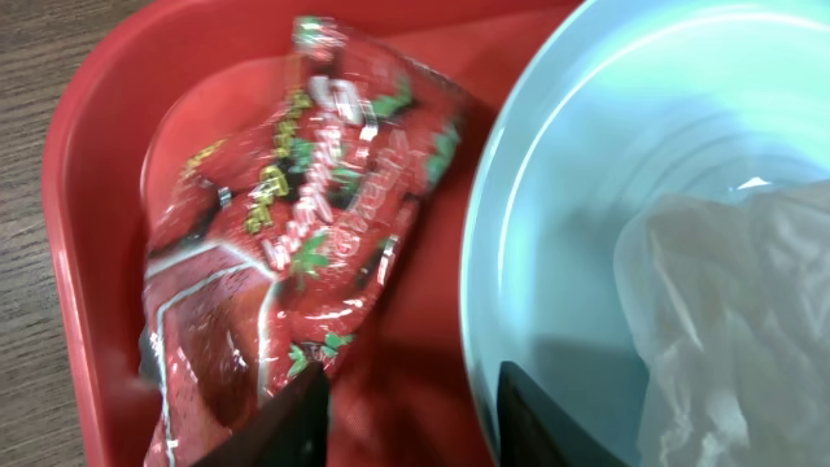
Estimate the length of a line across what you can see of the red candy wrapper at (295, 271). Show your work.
Actual span: about 5.9 cm
Endpoints: (170, 205), (370, 310)
Apparent span = sqrt((370 - 170)^2 + (310 - 205)^2) = 226 px
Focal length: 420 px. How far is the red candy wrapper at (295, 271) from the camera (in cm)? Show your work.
Depth = focal length * actual span / apparent span = 420 * 5.9 / 226 = 11.0 cm
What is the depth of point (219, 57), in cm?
11.1
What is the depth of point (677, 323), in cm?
11.2
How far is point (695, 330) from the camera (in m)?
0.111
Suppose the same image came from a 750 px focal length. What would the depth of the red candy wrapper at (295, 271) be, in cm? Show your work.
Depth = focal length * actual span / apparent span = 750 * 5.9 / 226 = 19.6 cm
